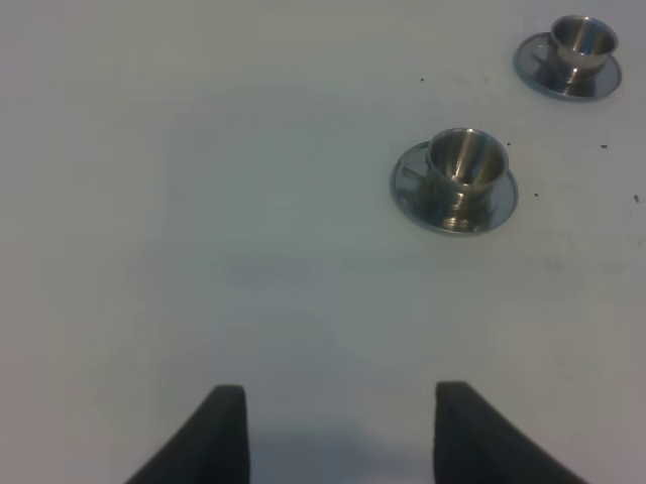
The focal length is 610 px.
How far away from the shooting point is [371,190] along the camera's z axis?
0.41 m

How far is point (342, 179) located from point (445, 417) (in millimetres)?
315

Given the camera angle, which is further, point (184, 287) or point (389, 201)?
point (389, 201)

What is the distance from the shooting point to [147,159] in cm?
41.1

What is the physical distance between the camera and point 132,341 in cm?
32.7

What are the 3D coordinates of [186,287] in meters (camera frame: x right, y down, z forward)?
(-0.081, 0.024, 0.350)

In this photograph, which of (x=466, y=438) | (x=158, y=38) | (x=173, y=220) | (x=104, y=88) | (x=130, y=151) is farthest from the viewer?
(x=158, y=38)

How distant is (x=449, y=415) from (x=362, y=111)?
37.8 centimetres

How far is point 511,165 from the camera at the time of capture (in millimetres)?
438

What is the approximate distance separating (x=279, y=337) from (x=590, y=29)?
1.143 ft

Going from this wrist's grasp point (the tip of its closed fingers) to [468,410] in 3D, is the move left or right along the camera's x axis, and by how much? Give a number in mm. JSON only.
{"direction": "right", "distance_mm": 21}

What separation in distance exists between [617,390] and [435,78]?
0.28 metres

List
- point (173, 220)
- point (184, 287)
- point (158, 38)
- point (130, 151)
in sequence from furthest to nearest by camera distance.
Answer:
1. point (158, 38)
2. point (130, 151)
3. point (173, 220)
4. point (184, 287)

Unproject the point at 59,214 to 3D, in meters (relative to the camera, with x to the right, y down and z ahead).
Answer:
(-0.164, -0.019, 0.376)

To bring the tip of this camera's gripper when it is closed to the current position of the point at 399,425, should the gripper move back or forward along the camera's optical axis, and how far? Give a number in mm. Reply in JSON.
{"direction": "forward", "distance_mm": 187}

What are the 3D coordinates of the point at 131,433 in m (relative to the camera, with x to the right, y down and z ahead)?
(-0.094, 0.090, 0.296)

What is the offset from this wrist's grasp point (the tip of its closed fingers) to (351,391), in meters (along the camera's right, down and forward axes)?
(0.009, 0.046, 0.196)

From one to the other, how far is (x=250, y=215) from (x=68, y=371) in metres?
0.14

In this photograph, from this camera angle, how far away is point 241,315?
34.3cm

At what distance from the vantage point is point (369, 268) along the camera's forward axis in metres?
0.37

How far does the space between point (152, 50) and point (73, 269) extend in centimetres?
21.5

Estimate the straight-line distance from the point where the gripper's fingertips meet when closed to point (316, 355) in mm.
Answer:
209

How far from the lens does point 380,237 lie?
1.270 ft

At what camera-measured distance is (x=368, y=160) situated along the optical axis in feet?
1.41

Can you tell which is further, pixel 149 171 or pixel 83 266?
pixel 149 171

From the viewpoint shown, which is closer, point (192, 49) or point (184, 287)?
point (184, 287)

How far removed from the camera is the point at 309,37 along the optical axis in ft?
1.70
